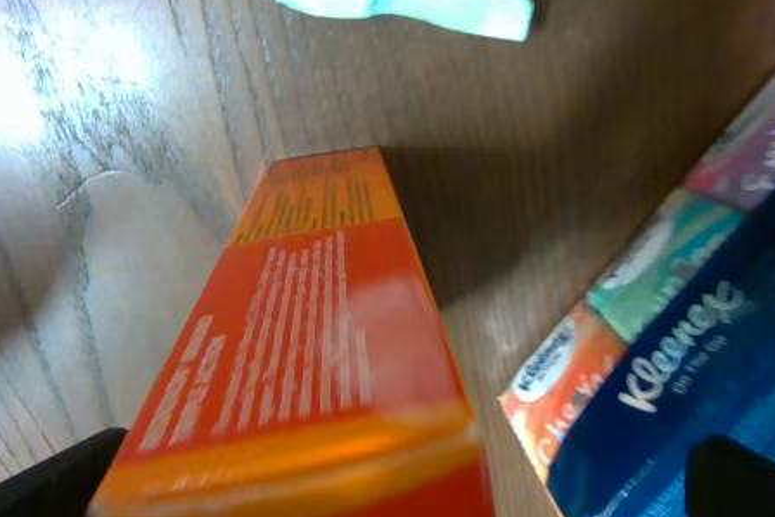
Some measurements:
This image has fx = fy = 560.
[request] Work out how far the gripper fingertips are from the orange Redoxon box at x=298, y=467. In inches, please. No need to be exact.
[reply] Roughly 2 in.
